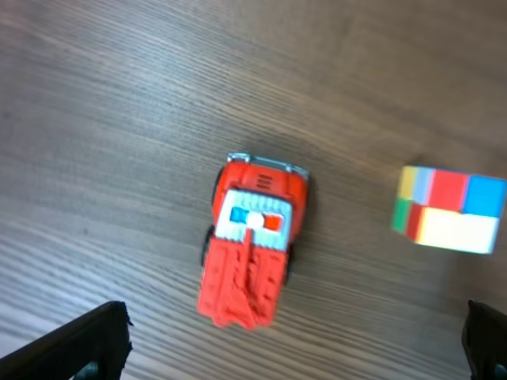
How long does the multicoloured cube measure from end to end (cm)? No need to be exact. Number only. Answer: 7
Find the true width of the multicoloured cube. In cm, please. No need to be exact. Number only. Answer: 5
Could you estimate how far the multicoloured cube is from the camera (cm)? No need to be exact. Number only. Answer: 22
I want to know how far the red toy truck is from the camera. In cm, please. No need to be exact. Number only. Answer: 21
